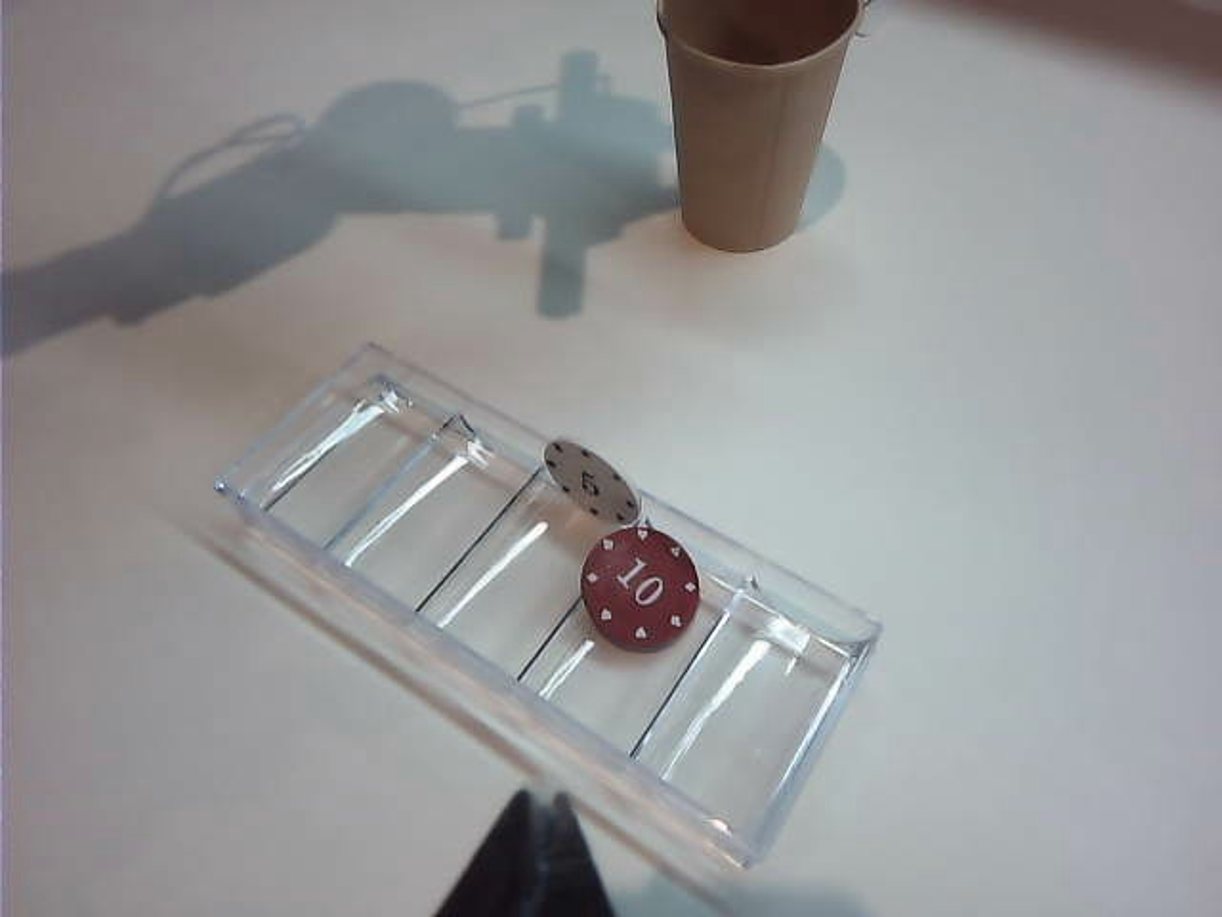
- Would the red chip go between two walls 0.08 metres apart?
- yes
- If I'm looking through this camera, how far away is the tray?
- 0.288 metres
- What's the z-distance of the red chip from the camera?
- 0.274 metres
